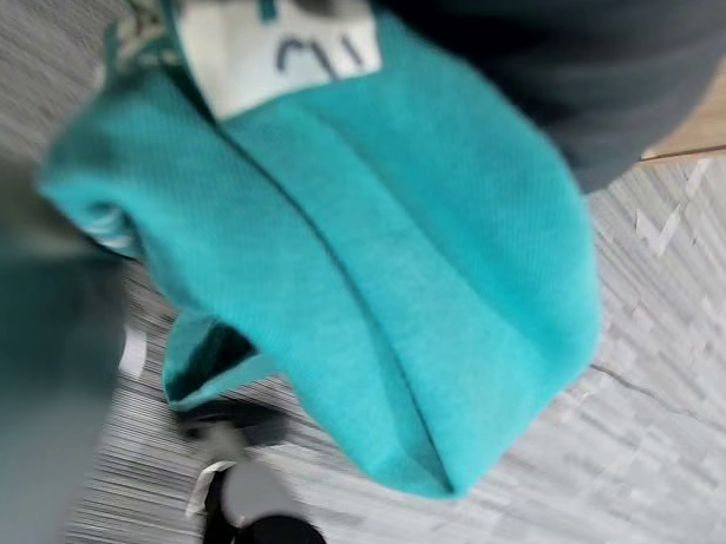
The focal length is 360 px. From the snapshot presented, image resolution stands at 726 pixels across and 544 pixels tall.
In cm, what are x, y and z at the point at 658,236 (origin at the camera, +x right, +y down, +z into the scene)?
(93.3, -11.1, 110.0)

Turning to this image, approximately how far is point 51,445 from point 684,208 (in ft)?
5.14

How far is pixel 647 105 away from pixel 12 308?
209mm

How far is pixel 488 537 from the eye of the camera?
0.99 m

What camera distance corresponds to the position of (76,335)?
167 mm

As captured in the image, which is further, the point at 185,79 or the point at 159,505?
the point at 159,505

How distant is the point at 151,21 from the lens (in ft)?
0.22

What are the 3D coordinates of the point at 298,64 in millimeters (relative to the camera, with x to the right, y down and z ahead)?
(-10, -33, 59)

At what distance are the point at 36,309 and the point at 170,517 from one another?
71.2 centimetres

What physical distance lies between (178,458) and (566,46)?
797 mm

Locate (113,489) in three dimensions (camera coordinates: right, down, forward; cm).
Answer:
(-43.0, 37.6, 62.0)

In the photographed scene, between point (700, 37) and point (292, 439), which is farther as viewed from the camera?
point (292, 439)

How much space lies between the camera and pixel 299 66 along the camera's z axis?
60 millimetres

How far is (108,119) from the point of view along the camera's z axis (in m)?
0.06

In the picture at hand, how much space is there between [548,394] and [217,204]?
85mm

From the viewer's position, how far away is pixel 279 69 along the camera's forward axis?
0.195ft

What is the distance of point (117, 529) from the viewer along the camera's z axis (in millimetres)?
629

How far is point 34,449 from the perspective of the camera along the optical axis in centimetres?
13.9

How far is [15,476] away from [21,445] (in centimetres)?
1.1

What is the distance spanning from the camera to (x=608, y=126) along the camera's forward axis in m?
0.07

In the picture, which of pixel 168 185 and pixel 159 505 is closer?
pixel 168 185
